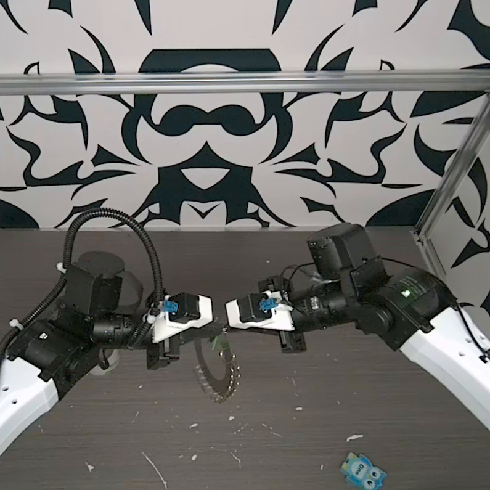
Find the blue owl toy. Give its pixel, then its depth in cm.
(359, 469), 83.3 cm
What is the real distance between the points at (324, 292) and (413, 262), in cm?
74.6
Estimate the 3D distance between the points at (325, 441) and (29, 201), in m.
0.894
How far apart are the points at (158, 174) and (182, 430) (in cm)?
60.3
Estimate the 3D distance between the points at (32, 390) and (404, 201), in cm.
107.2
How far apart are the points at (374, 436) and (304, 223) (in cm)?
58.4
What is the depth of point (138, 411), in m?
0.919
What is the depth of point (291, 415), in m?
0.919
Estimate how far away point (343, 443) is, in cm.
88.0
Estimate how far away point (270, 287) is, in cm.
61.2
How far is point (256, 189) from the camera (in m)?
1.187
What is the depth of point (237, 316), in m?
0.553
